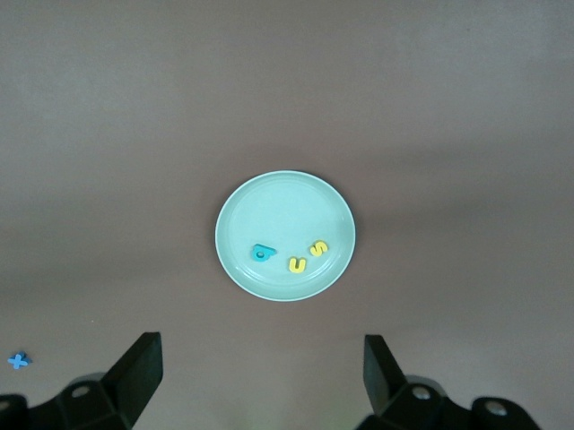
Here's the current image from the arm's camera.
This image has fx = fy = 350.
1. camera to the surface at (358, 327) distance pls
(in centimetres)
Around 57.0 centimetres
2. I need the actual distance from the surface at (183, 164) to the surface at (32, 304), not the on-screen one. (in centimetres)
Around 33.2 centimetres
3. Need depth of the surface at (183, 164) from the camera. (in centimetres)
Around 47.8 centimetres
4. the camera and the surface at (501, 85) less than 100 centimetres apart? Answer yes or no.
Yes
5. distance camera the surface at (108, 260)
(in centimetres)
Around 51.7 centimetres
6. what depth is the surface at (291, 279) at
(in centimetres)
Around 53.2 centimetres
